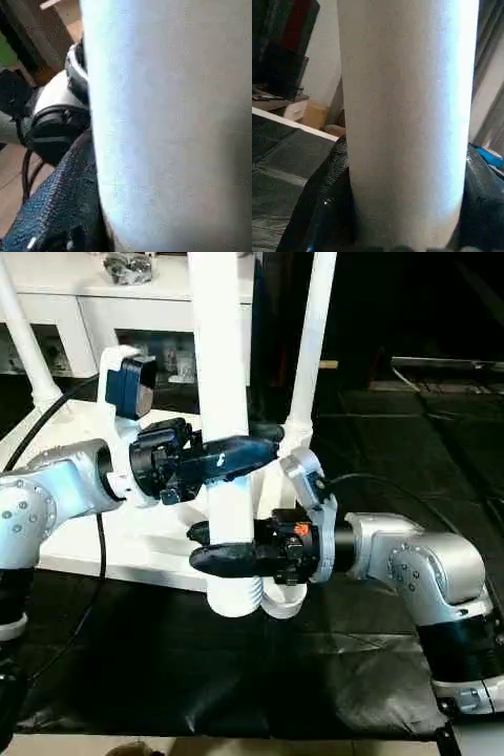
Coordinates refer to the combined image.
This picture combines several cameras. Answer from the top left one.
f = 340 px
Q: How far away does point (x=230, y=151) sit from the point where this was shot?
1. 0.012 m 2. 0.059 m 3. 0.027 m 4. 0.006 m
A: 2
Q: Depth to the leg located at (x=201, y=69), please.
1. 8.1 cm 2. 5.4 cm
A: 2
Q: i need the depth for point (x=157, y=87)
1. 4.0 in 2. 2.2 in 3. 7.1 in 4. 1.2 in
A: 2
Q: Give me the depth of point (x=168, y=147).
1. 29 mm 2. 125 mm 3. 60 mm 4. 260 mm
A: 3
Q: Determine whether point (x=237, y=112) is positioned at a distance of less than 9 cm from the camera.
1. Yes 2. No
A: 1
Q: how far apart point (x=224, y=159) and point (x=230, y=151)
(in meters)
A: 0.002 m.
